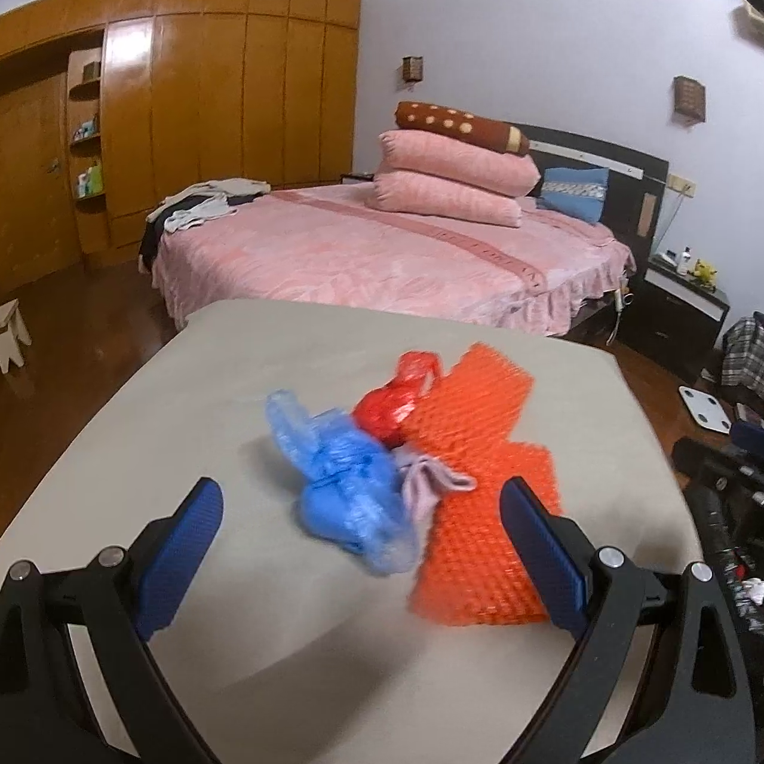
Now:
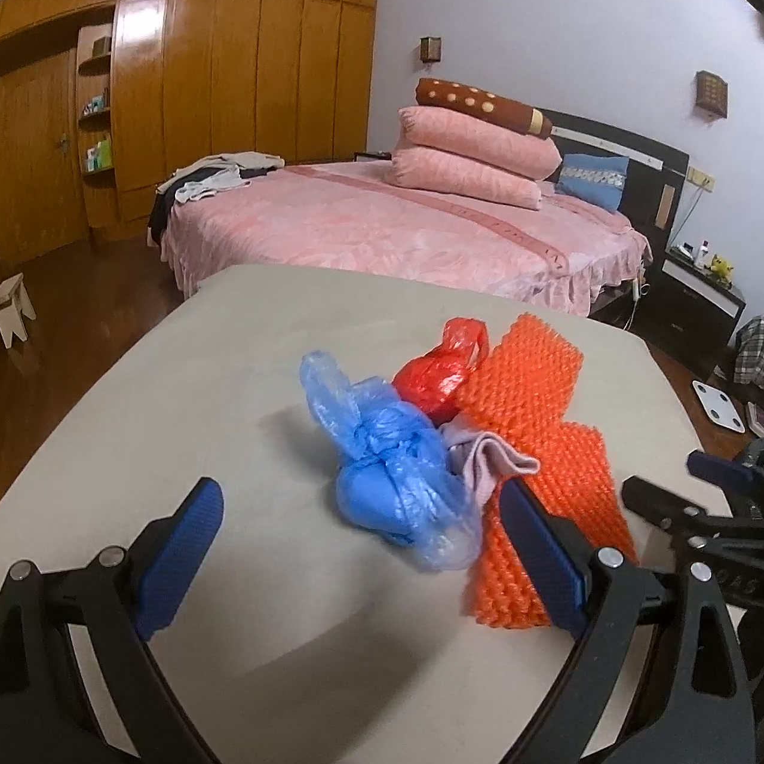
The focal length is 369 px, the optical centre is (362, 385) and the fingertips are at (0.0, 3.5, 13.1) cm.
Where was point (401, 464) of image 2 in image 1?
[352, 484]
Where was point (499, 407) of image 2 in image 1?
[440, 433]
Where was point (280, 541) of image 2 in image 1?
[257, 550]
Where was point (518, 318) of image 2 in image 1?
[470, 348]
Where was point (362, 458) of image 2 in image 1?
[319, 479]
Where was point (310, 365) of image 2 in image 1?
[275, 402]
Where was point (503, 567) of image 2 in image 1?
[443, 571]
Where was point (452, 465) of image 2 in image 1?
[399, 484]
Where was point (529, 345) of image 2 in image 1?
[477, 374]
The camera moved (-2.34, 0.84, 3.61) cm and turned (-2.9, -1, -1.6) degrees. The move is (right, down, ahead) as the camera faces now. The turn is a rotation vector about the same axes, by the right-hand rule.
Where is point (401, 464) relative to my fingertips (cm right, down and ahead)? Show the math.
In image 1: (352, 484)
Lens distortion: small
Corrected for the turn = (352, 484) rotated by (2.9, 1, 1.6) degrees = (356, 464)
Parallax in x = 356 − 401 = -45 px
Pixels from centre = 356 − 362 = -6 px
Depth = (focal length × move right − pixels from centre × move ahead) ÷ parallax = (369 × (-2.34) − (-6) × 3.61) ÷ (-45) = (-863.46 − (-21.66)) ÷ (-45) = -841.8 ÷ (-45) = 18.7 cm
Right of the camera = (x − centre x) × depth ÷ focal length = (401 − 362) × 18.7 ÷ 369 = 2.0 cm
Down from the camera = (y − centre y) × depth ÷ focal length = (464 − 385) × 18.7 ÷ 369 = 4.0 cm
From the fingertips = (right, down, depth) − fingertips = (2.0, 4.0, 18.7) − (0.0, 3.5, 13.1) = (2.0, 0.5, 5.6) cm
If I closed now, would that point be between the fingertips? no
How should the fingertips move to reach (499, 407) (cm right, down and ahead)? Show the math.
In image 1: (440, 433)
Lens distortion: too large to triangulate
Depth ≈ 19.7 cm
Right of the camera ≈ 7.7 cm
Down from the camera ≈ 1.3 cm
From the fingertips = (right, down, depth) − fingertips = (7.7, 1.3, 19.7) − (0.0, 3.5, 13.1) = (7.7, -2.2, 6.6) cm
If I closed now, would that point be between the fingertips? no
